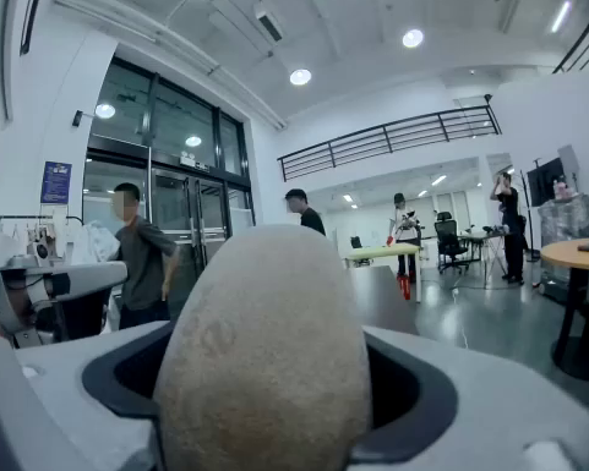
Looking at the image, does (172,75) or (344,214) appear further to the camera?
(344,214)

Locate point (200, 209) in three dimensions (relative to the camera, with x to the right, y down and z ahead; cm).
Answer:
(-163.1, -45.2, 292.7)

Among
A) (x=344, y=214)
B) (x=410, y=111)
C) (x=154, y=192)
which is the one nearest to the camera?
(x=154, y=192)

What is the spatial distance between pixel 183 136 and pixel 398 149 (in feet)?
15.846

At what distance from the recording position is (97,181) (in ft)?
4.904

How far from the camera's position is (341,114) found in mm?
4723

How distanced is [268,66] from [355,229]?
734.2cm

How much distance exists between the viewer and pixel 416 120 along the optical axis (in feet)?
13.032

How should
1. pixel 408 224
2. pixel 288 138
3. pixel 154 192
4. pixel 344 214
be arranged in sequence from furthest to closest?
pixel 344 214 > pixel 288 138 > pixel 408 224 > pixel 154 192

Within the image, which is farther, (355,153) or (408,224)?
(355,153)

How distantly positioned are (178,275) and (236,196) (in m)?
2.229

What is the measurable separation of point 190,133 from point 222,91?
137.0cm

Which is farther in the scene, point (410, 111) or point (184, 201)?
point (410, 111)

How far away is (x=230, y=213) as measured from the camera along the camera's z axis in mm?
3660

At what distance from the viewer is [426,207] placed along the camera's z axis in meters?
7.866

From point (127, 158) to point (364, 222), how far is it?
8791 millimetres

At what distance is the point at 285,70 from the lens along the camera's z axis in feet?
12.949

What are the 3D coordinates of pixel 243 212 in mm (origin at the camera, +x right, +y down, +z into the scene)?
(-1155, -530, 4045)

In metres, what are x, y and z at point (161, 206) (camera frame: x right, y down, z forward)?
(-1.959, -0.440, 2.277)

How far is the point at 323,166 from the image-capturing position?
4.997m

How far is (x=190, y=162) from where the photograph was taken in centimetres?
272.3

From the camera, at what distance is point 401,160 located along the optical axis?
4.120 metres

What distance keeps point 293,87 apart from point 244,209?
381.3 centimetres
